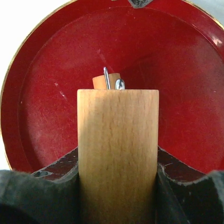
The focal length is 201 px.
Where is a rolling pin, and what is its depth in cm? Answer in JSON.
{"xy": [117, 121], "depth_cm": 7.4}
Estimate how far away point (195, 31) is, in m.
0.241
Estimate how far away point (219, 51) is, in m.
0.241
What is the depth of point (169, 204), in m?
0.064
